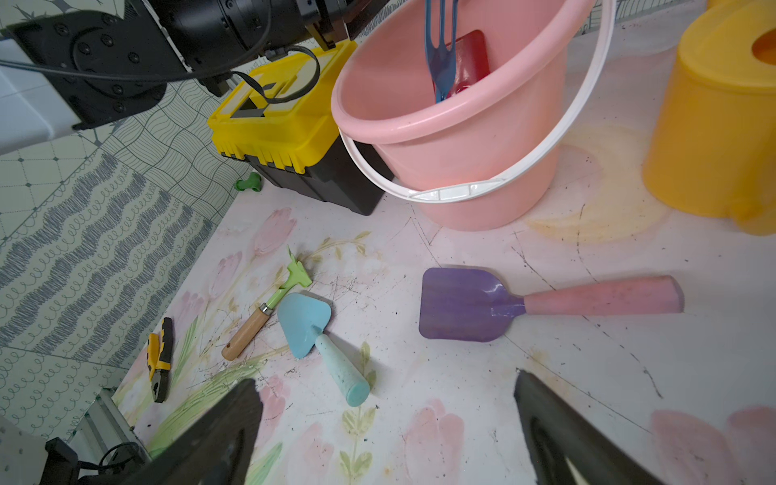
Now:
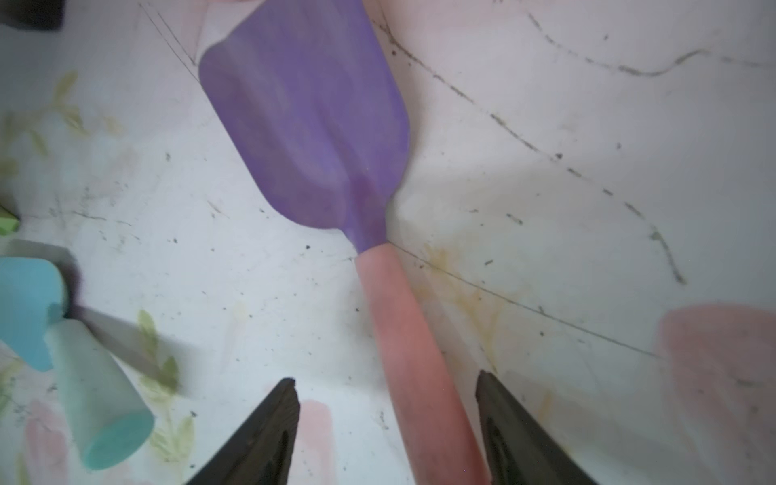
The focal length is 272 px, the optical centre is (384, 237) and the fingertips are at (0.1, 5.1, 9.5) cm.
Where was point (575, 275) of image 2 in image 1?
[606, 381]
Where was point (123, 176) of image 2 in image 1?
[378, 278]
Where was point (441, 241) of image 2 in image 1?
[539, 348]
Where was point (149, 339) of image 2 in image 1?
[364, 358]
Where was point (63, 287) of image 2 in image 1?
[329, 318]
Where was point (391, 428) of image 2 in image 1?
[499, 441]
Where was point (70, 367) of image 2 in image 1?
[336, 354]
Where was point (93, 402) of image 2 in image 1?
[350, 371]
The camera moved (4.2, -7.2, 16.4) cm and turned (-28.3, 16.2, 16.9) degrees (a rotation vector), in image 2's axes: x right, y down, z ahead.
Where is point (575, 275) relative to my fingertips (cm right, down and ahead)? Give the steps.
In image 1: (606, 381)
Lens distortion: small, but non-square pixels can throw off triangulation
Depth: about 9.6 cm
Right of the camera = (x - centre x) * depth / focal length = (575 - 384) * 9.6 / 272 = 6.7 cm
Down from the camera = (y - centre y) * depth / focal length = (275 - 237) * 9.6 / 272 = 1.3 cm
From the fingertips = (right, down, depth) - fingertips = (6.7, 1.3, 9.6) - (0.1, 5.1, 9.5) = (6.6, -3.8, 0.1) cm
Would closing now pinch that exact spot? no
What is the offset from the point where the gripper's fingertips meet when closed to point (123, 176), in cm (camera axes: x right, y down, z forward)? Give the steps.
In image 1: (378, 278)
Lens distortion: small
Without the rotation = (378, 278) rotated by (28.3, -16.2, -16.9) degrees = (288, 152)
Disparity in x = 288 - 123 = 165 px
Pixels from centre = 288 - 384 = -96 px
Depth = (focal length * move right - pixels from centre * move ahead) / disparity = (272 * 4.2 - (-96) * 16.4) / 165 = (1142.4 - (-1574.4)) / 165 = 2716.8 / 165 = 16.5 cm
Right of the camera: about -15.9 cm
Down from the camera: about -3.4 cm
From the fingertips = (right, down, depth) - fingertips = (-15.9, -3.4, 16.5) - (0.1, 5.1, 9.5) = (-16.0, -8.5, 7.0) cm
Would closing now pinch that exact spot? no
